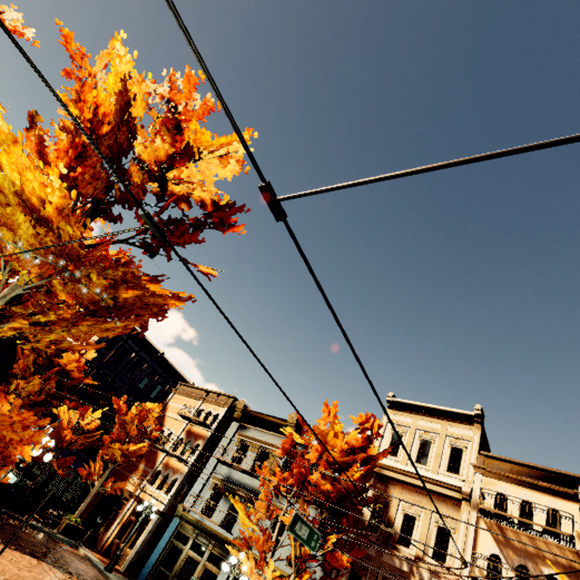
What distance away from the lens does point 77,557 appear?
63.9ft

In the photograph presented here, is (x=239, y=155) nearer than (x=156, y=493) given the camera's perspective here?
Yes

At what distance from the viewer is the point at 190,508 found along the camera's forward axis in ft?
69.3

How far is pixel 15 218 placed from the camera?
5.49 metres

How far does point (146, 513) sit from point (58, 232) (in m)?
21.5

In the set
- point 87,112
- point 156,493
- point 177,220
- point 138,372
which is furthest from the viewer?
point 138,372

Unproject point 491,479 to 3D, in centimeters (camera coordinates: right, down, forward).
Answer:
(962, 898, 1672)

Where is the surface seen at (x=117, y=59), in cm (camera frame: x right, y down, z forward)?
(-294, -395, 616)

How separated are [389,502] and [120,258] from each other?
1739 centimetres

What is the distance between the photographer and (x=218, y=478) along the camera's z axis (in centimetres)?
2321

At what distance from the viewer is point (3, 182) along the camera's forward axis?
5.29 m

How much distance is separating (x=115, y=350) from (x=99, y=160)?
29.4 meters

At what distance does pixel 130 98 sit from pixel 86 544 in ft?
89.8

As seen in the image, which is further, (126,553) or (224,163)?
(126,553)

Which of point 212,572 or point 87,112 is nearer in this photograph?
point 87,112

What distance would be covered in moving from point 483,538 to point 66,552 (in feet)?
66.7

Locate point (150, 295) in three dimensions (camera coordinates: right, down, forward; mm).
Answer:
(-2787, 100, 7309)

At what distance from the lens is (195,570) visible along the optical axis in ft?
64.9

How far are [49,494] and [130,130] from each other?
33.6ft

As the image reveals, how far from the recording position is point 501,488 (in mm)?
16257

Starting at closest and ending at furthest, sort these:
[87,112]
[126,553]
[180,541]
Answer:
[87,112], [180,541], [126,553]

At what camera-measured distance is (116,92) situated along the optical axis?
594cm

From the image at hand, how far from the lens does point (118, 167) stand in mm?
6059
